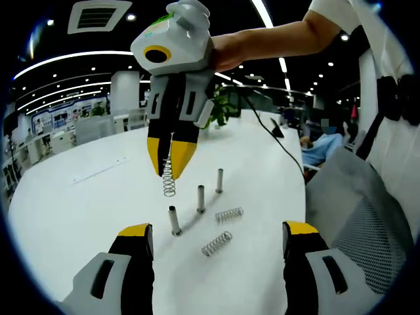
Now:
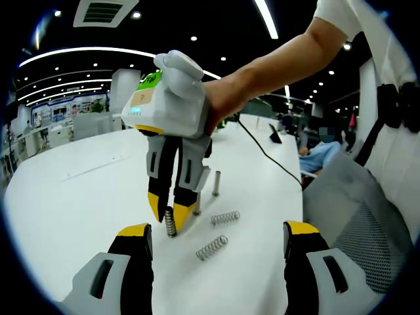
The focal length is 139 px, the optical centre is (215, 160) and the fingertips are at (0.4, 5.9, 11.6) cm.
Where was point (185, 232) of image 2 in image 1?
[189, 230]
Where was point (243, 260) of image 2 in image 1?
[247, 256]
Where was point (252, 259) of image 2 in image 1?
[256, 254]
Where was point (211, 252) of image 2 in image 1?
[216, 248]
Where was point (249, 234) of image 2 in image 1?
[252, 230]
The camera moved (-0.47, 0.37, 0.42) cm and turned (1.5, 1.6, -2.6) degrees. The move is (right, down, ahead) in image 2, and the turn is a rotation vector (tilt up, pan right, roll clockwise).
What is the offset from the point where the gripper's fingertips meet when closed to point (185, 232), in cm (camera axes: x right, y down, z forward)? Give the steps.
Match in image 1: (189, 230)
Lens distortion: too large to triangulate
Depth ≈ 20.6 cm
Right of the camera ≈ -4.9 cm
Down from the camera ≈ 12.0 cm
From the fingertips = (right, down, depth) - fingertips = (-4.9, 12.0, 20.6) - (0.4, 5.9, 11.6) = (-5.3, 6.1, 9.0) cm
Between the fingers? no
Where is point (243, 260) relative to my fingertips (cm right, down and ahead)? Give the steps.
Match in image 1: (247, 256)
Lens distortion: too large to triangulate
Depth ≈ 16.3 cm
Right of the camera ≈ 4.2 cm
Down from the camera ≈ 14.8 cm
From the fingertips = (right, down, depth) - fingertips = (4.2, 14.8, 16.3) - (0.4, 5.9, 11.6) = (3.8, 8.9, 4.7) cm
Between the fingers? no
